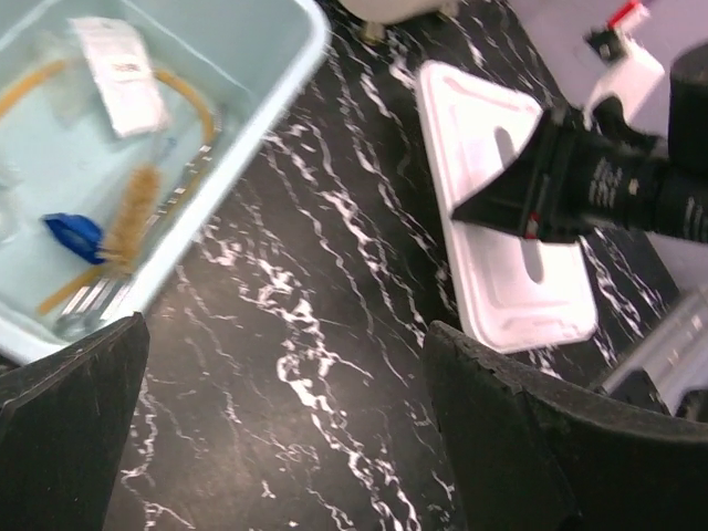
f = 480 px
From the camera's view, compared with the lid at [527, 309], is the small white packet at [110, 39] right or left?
left
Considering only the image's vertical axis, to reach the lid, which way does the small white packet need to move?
down
